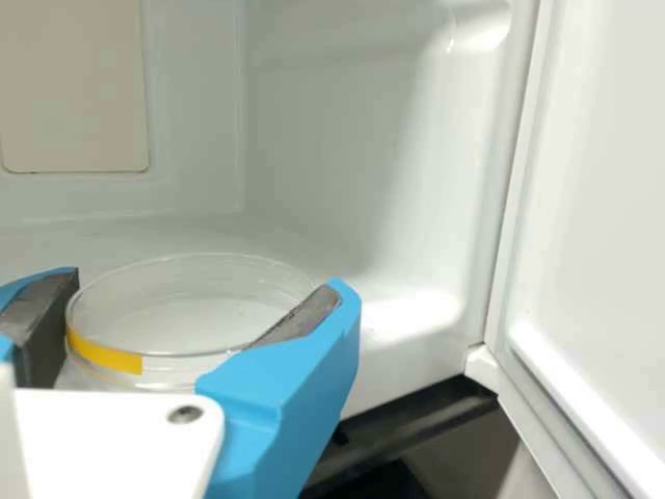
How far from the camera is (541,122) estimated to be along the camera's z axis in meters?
0.201

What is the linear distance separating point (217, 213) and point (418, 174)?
25.5cm

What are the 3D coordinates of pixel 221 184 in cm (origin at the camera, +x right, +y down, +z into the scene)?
(-10.5, -6.1, 44.4)

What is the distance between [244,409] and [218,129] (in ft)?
1.283

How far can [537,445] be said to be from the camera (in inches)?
7.89

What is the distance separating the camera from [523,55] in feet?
0.663

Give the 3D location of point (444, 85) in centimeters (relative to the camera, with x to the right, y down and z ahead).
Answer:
(5.4, -7.9, 22.8)

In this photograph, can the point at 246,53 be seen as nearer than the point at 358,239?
No

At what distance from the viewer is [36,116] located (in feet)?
1.190

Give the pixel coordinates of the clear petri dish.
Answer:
(188, 312)

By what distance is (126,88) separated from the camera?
38.5cm

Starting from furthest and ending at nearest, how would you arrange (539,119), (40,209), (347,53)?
(40,209)
(347,53)
(539,119)

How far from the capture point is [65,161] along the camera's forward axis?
38.2 cm

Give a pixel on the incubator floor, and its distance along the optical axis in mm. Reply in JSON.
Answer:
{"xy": [390, 359], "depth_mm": 212}

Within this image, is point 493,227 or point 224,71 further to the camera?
point 224,71

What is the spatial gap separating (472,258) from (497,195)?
3.2 cm

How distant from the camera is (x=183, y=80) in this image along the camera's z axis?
0.404 meters

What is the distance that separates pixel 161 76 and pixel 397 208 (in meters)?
0.254

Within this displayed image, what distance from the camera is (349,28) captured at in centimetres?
29.1
